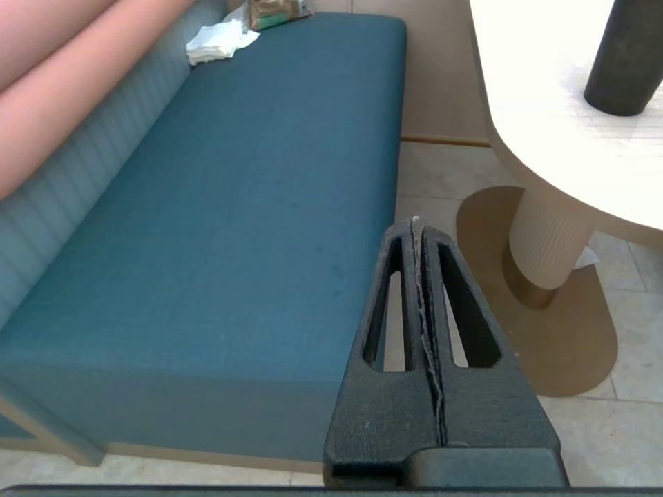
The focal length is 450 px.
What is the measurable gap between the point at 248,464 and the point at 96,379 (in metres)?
0.37

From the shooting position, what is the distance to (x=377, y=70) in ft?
3.50

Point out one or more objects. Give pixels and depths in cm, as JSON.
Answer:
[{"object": "cup", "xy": [633, 55], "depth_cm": 38.5}]

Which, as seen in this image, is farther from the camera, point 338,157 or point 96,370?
point 338,157

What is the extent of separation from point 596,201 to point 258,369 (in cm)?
40.0

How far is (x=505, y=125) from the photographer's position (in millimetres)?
411

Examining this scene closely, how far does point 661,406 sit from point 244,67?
1278 mm

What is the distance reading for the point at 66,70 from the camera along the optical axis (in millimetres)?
634

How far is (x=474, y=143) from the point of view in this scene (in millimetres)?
1675

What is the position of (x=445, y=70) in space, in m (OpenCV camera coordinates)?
(0.384, -0.594, 1.488)

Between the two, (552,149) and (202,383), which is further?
(202,383)

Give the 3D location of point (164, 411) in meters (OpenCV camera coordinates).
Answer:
(-0.233, 0.229, 0.656)

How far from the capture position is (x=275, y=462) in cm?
80.1

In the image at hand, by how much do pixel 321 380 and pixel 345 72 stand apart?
76.8cm

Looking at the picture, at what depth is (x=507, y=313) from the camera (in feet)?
3.86

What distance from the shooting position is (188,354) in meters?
0.56

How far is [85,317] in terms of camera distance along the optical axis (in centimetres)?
60.6

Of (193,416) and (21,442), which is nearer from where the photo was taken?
(193,416)
